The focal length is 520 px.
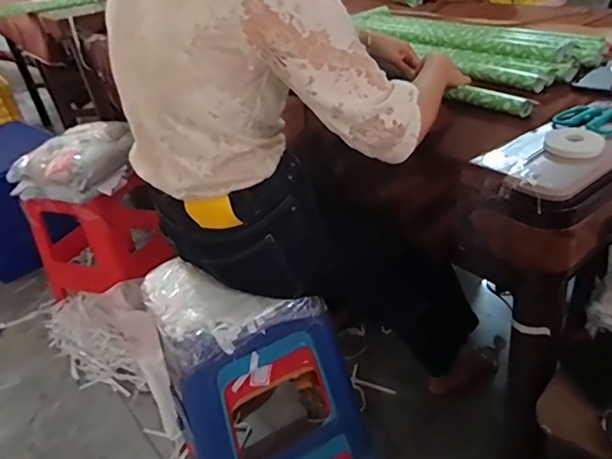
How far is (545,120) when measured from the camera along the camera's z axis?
29.96 inches

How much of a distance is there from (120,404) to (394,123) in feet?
3.746

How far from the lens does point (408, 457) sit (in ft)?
3.739

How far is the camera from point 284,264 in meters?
0.827

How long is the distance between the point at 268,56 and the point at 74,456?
115.2 cm

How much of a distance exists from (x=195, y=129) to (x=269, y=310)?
1.039ft

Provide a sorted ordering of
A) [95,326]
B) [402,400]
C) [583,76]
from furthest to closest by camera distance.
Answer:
[95,326]
[402,400]
[583,76]

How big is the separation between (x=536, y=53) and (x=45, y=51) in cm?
200.0

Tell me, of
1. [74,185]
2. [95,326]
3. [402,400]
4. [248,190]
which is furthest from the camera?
[95,326]

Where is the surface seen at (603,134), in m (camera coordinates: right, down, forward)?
(0.413, -0.132, 0.693)

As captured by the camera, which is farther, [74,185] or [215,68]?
[74,185]

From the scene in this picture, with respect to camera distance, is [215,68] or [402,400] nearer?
[215,68]

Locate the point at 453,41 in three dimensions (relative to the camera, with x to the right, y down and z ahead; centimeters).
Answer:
(30.9, -39.4, 106.2)

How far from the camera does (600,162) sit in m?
0.646

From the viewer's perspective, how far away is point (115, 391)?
4.735ft

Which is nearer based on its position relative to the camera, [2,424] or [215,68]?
[215,68]

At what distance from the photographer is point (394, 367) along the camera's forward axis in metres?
1.388

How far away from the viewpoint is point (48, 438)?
1365 mm

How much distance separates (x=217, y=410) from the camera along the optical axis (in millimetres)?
858

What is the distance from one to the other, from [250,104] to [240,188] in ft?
0.405

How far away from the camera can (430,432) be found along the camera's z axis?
46.74 inches

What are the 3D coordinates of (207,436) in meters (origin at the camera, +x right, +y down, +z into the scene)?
(-0.166, 0.350, 0.895)

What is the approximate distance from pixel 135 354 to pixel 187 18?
44.85 inches
